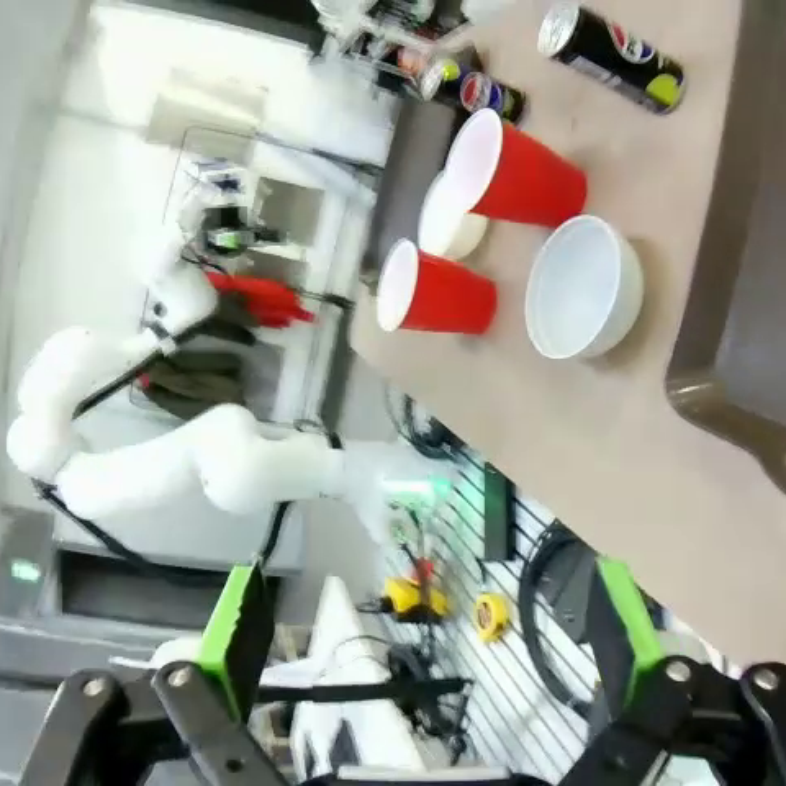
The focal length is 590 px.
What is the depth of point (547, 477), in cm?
50.7
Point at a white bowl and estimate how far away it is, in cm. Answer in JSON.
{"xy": [583, 298], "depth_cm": 46.3}
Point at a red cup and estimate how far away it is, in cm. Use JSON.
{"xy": [428, 293], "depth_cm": 58.7}
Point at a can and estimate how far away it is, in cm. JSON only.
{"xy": [577, 36], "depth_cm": 35.3}
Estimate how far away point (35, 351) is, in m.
3.840
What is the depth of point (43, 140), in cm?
336.6
